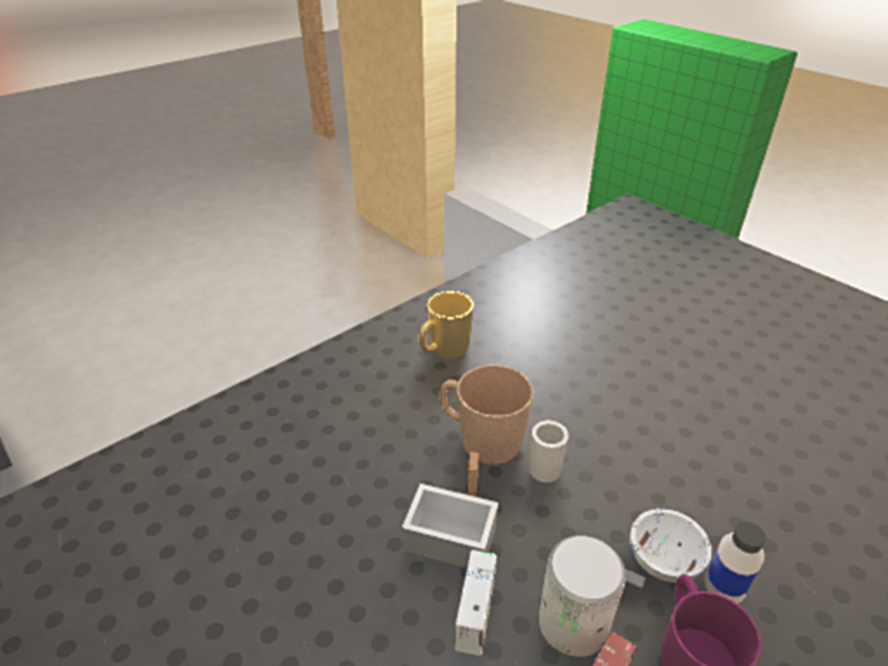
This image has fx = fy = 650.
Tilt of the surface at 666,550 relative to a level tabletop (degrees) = 1
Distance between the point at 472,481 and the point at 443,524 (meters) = 0.063
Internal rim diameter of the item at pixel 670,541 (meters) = 0.079
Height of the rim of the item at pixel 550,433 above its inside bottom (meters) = 0.067
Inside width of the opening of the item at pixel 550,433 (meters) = 0.036
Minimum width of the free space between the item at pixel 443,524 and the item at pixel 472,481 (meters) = 0.030
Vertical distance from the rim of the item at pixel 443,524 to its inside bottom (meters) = 0.041
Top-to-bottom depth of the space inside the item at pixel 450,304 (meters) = 0.079
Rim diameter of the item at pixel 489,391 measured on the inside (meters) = 0.094
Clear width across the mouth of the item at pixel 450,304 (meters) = 0.067
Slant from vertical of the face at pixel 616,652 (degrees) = 90
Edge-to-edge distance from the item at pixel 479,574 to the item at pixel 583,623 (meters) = 0.053
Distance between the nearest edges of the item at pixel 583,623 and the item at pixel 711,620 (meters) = 0.051
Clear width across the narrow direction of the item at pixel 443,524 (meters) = 0.052
